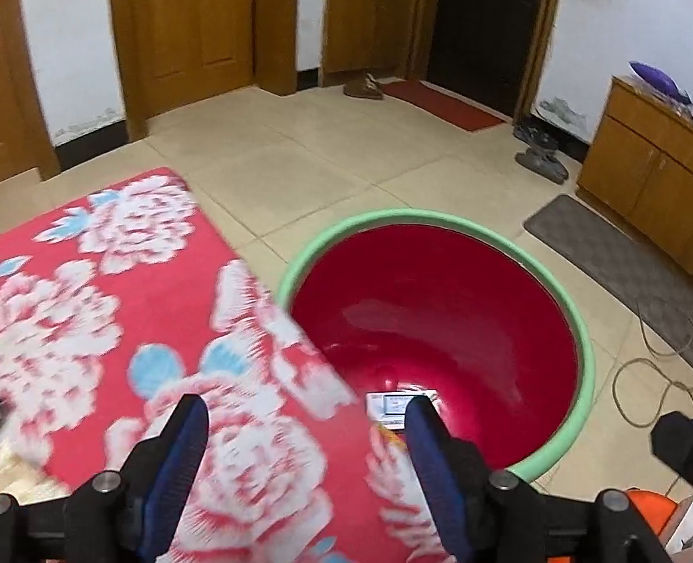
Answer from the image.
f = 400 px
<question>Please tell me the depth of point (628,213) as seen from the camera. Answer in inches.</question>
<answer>Estimated at 54.7 in.</answer>
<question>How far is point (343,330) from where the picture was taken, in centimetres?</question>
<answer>Depth: 40.7 cm.</answer>
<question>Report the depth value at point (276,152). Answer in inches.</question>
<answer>61.8 in, roughly.</answer>
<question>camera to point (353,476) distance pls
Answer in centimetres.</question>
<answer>Estimated at 18.2 cm.</answer>
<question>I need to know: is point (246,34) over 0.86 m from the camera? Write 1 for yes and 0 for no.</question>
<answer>1</answer>
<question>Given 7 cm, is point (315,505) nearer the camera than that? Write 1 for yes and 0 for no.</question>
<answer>0</answer>
